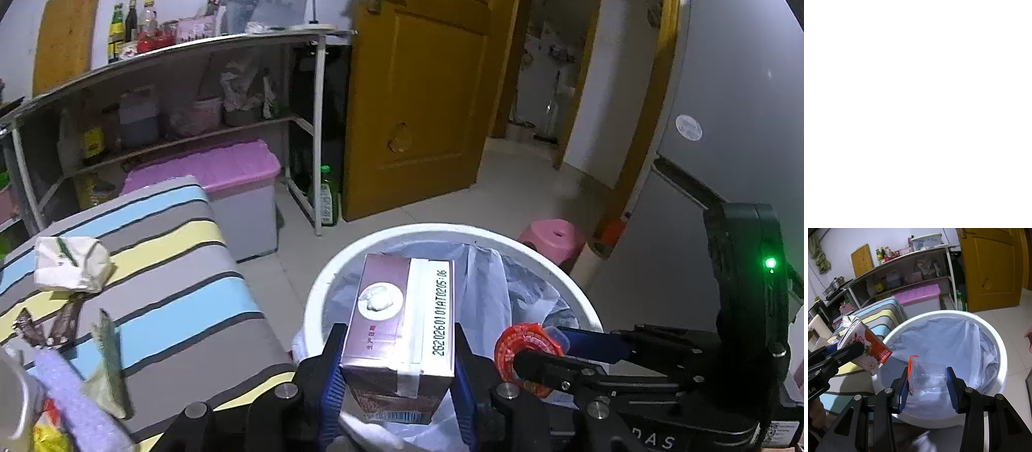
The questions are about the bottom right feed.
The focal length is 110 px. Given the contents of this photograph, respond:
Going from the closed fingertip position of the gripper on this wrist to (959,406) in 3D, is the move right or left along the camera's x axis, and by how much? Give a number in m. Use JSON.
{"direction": "right", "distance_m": 0.017}

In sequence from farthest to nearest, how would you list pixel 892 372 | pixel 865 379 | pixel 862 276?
pixel 862 276 > pixel 892 372 > pixel 865 379

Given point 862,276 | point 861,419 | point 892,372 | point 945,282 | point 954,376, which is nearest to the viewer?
point 861,419

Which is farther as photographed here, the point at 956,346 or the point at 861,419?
the point at 956,346

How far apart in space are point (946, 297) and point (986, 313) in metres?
0.621

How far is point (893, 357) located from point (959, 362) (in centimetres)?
17.2

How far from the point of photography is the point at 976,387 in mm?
202

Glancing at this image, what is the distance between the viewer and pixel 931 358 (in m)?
0.304

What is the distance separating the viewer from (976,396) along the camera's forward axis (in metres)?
0.064

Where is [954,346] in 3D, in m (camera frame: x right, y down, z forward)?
(0.088, 0.016, 0.264)

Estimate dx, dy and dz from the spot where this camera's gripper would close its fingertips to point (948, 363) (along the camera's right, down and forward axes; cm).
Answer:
(7.0, 2.6, 16.3)

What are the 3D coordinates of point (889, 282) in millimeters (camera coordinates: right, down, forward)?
(-369, -676, 1093)

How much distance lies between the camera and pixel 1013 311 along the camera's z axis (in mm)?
880

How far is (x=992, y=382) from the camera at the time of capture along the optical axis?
4.43 inches

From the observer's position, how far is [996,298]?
878 mm

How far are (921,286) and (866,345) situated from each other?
3.662 feet

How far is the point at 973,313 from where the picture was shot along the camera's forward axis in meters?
1.023

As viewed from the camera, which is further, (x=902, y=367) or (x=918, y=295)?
(x=918, y=295)

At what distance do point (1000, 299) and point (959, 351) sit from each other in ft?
3.724

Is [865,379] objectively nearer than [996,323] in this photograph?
Yes

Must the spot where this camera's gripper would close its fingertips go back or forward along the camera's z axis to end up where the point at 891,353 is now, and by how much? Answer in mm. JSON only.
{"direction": "forward", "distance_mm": 31}

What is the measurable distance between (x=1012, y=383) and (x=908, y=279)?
1355mm

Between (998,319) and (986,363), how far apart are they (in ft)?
3.317

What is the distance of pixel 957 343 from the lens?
0.255m

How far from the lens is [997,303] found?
3.022 feet

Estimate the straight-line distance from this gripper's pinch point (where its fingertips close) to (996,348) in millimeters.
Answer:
120

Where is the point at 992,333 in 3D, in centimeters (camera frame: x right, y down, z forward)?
(12.8, -1.2, 15.7)
